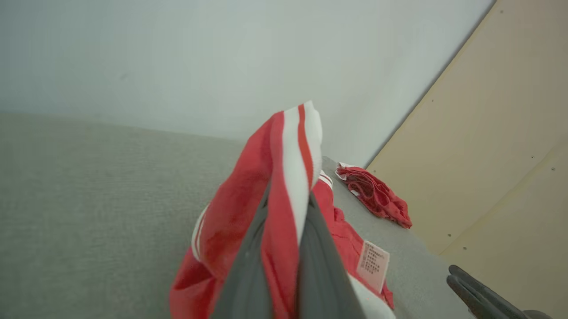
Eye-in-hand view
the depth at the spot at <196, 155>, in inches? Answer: Maybe 10.7in.
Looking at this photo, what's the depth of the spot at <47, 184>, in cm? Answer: Its depth is about 14.3cm.
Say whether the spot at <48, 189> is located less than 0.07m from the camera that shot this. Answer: nope
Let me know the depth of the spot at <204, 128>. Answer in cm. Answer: The camera is 54.4cm from the spot at <204, 128>.
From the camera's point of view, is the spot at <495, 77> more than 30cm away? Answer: yep
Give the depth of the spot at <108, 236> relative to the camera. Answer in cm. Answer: Close to 13.5cm.
